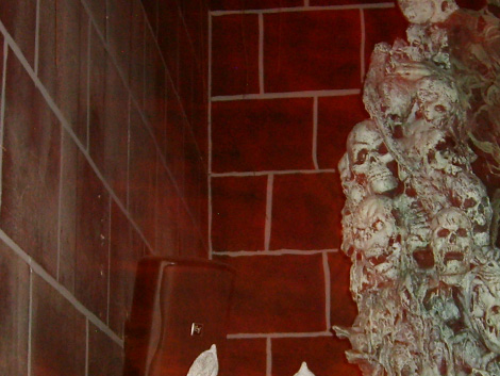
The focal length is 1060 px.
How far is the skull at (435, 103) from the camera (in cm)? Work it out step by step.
Endpoints: (438, 77), (438, 128)
Physical span ≈ 15.1 cm
Span in the image = 128 − 77 = 51 px
Depth = focal length × physical span / span in the image = 1060 × 15.1 / 51 = 313.8 cm
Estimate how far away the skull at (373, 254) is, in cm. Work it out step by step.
Endpoints: (367, 196), (386, 286)
Physical span ≈ 25.8 cm
Span in the image = √((386 − 367)² + (286 − 196)²) = 92 px
Depth = focal length × physical span / span in the image = 1060 × 25.8 / 92 = 297.3 cm
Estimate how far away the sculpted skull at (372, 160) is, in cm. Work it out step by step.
Endpoints: (365, 119), (383, 194)
Physical span ≈ 21.8 cm
Span in the image = √((383 − 365)² + (194 − 119)²) = 77 px
Depth = focal length × physical span / span in the image = 1060 × 21.8 / 77 = 300.1 cm
